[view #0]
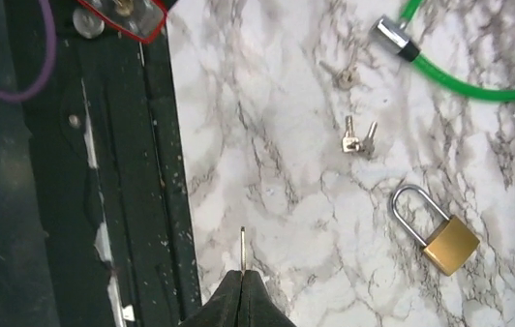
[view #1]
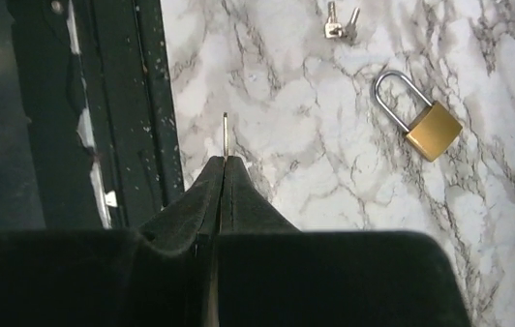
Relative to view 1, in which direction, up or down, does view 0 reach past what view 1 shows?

Up

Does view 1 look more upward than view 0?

No

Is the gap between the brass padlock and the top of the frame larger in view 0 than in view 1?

Yes

